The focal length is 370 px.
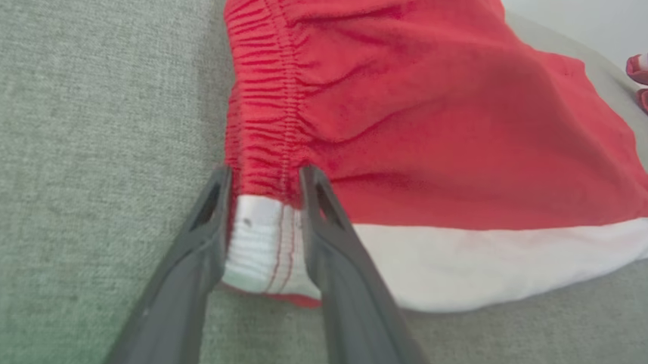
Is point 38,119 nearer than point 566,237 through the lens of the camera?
Yes

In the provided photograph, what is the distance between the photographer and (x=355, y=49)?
0.130 meters

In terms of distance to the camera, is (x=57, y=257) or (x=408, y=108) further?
(x=408, y=108)

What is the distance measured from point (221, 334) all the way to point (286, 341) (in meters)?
0.019

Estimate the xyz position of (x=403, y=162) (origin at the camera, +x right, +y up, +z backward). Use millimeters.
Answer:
(30, 8, -146)

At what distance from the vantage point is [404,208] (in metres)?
0.151

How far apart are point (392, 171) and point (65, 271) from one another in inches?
4.47

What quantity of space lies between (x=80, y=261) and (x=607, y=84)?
1.661ft

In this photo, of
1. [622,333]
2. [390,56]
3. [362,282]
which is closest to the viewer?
[362,282]

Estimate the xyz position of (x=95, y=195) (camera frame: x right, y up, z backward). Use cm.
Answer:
(-6.5, -0.4, -9.5)

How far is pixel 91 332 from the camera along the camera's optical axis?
8.2 centimetres

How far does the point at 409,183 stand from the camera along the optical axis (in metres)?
0.152

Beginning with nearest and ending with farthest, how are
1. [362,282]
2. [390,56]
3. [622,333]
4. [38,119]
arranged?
[362,282]
[38,119]
[390,56]
[622,333]

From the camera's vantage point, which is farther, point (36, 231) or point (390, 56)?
point (390, 56)

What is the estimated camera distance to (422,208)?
155 mm

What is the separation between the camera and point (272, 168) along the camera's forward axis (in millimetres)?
116

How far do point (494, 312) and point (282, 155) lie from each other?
0.345 ft

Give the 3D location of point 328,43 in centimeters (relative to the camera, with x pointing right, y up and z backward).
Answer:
(0.2, 4.9, -12.8)

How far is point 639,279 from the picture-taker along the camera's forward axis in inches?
8.50

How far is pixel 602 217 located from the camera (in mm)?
211

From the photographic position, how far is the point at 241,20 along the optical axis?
0.417 feet

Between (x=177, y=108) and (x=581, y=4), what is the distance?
84.8cm

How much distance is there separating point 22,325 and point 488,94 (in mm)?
168
